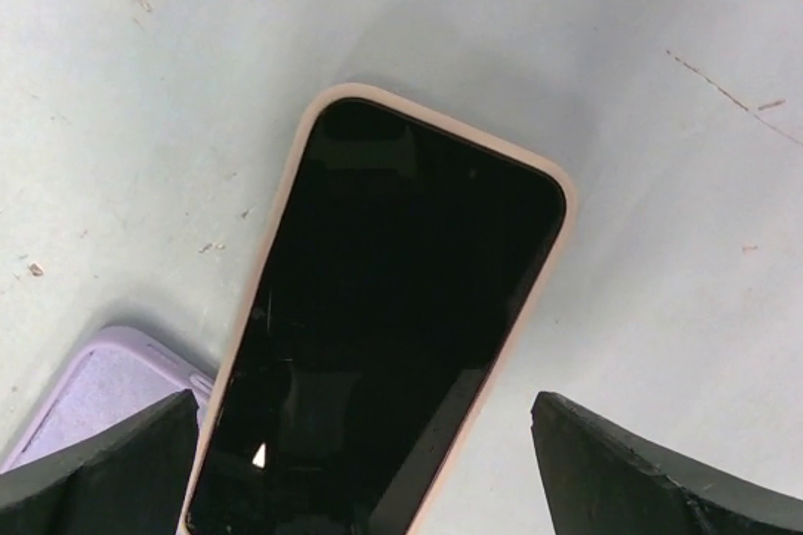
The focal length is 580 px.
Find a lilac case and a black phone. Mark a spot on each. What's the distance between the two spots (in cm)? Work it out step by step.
Lilac case: pixel (123, 371), depth ≈ 18.9 cm
Black phone: pixel (419, 226), depth ≈ 15.3 cm
Gap across the image ≈ 10.2 cm
Depth gap = 18.9 - 15.3 = 3.6 cm
Distance = √(gap across the image² + depth gap²) = √(10.2² + 3.6²) = 10.8 cm
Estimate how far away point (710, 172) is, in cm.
15.3
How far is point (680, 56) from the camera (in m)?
0.14
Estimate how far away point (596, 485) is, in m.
0.11
